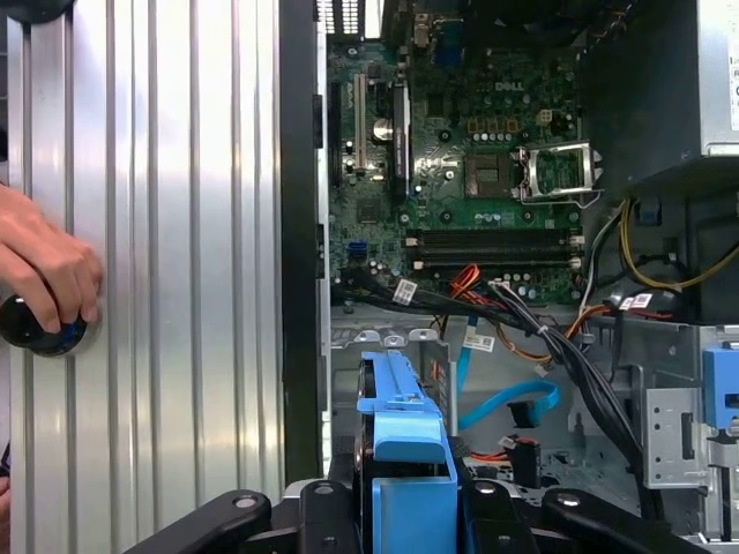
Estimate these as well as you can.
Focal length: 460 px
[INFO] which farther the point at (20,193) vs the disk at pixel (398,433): the point at (20,193)
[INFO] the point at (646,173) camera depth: 33.7 centimeters
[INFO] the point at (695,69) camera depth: 28.5 centimeters
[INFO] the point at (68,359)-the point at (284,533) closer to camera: the point at (284,533)
